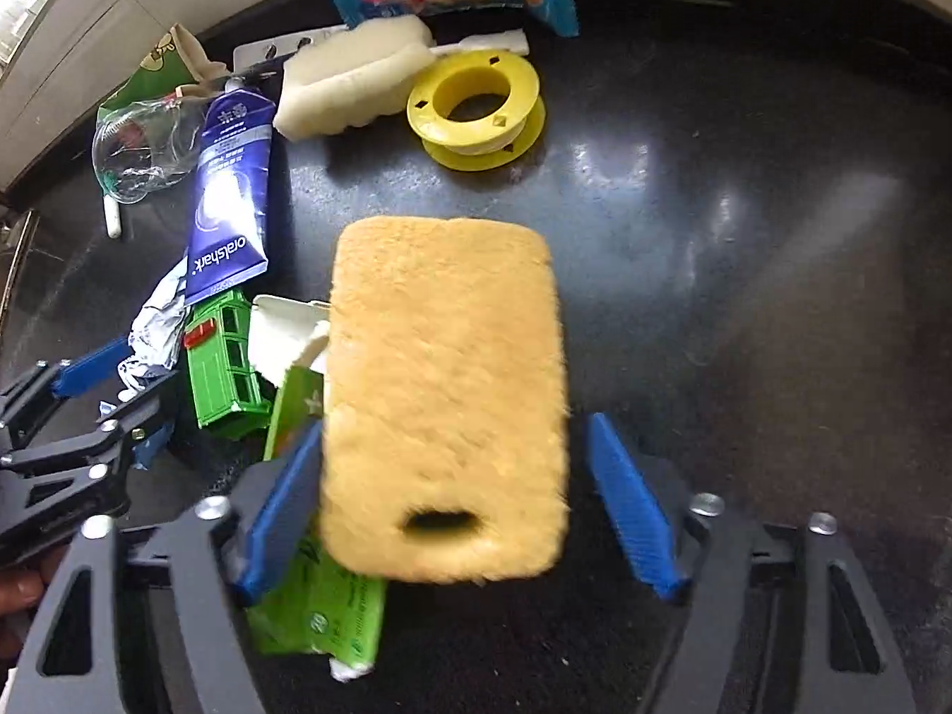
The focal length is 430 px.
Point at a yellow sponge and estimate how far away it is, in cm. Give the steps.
Location: (444, 391)
Edge pixels: (324, 397), (568, 403)
Apparent size = sqrt((568 - 324)^2 + (403 - 397)^2) = 244 px
Physical size ≈ 6.2 cm
Depth = focal length * physical size / apparent size = 430 * 6.2 / 244 = 10.9 cm
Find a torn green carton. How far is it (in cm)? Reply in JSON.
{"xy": [323, 609], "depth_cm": 10.7}
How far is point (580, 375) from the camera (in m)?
0.139
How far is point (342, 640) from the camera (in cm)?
10.2
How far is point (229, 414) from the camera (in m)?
0.149
